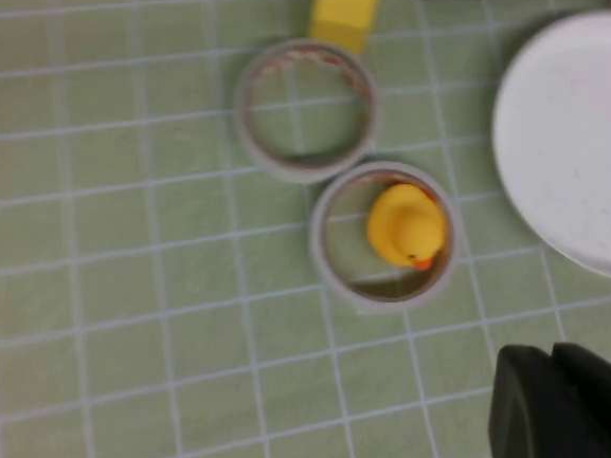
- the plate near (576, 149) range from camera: 43.8 centimetres.
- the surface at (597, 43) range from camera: 46.0 centimetres.
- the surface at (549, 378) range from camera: 9.6 centimetres.
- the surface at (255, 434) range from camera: 37.2 centimetres.
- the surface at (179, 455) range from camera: 36.6 centimetres.
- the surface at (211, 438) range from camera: 36.9 centimetres.
